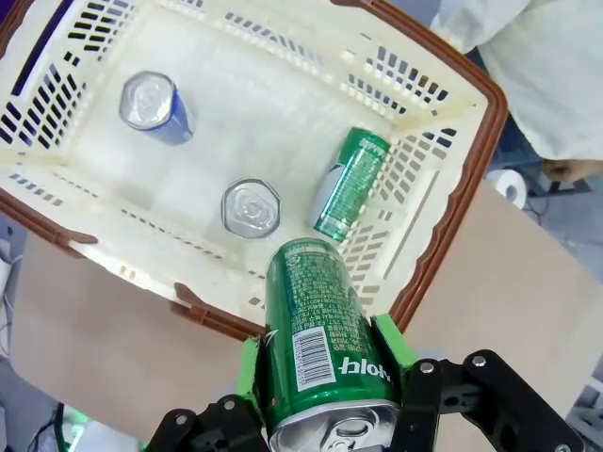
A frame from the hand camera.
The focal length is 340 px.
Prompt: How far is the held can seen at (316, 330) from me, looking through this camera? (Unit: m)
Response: Maybe 0.120 meters.

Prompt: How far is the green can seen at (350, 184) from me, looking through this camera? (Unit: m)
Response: Maybe 0.375 meters.

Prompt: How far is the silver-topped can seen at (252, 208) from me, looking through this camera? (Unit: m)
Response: Maybe 0.289 meters.

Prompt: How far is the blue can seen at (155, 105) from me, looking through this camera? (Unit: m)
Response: Maybe 0.245 meters.

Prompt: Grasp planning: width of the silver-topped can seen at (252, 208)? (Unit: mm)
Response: Best guess: 51 millimeters.

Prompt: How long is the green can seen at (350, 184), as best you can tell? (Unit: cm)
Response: 13.1 centimeters.

